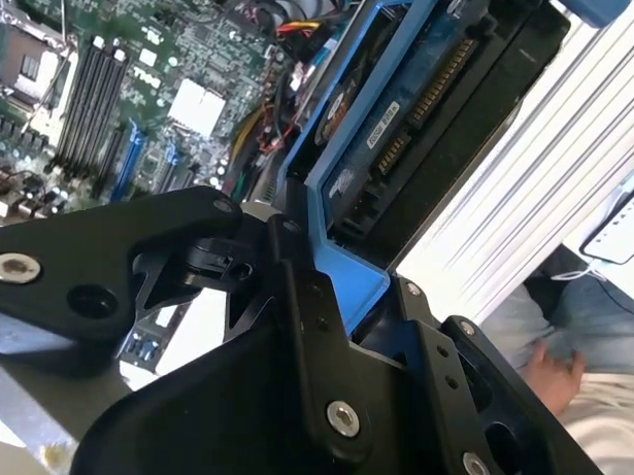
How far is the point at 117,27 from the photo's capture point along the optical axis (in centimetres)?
37.6

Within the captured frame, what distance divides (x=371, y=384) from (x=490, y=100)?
78mm

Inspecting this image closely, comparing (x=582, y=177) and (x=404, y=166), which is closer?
(x=404, y=166)

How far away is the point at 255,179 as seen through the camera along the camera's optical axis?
422 mm

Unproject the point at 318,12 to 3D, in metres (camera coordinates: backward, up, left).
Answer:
(-0.380, 0.212, -0.001)

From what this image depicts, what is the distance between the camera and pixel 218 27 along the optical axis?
375 millimetres

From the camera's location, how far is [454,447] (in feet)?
0.222

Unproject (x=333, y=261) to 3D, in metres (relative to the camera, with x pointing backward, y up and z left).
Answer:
(-0.117, -0.007, -0.005)

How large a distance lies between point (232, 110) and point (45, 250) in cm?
36.8

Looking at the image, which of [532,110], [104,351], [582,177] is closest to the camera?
[104,351]

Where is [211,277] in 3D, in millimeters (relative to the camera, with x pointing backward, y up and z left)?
(-104, -10, 27)

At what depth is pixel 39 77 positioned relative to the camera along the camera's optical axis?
0.397 m

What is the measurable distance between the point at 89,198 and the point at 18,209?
7.9 centimetres

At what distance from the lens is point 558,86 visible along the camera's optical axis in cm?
41.8

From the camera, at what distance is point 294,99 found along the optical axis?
13.91 inches

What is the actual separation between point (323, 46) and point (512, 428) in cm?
29.8

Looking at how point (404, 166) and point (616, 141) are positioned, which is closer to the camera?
point (404, 166)

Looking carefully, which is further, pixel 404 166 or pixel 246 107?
pixel 246 107

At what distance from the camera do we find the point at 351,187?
0.415ft

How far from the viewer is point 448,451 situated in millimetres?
67

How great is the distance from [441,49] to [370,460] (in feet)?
0.332

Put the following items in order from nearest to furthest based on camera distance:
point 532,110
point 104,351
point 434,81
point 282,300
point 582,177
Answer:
1. point 104,351
2. point 282,300
3. point 434,81
4. point 532,110
5. point 582,177

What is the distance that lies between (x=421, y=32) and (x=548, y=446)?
0.115 meters
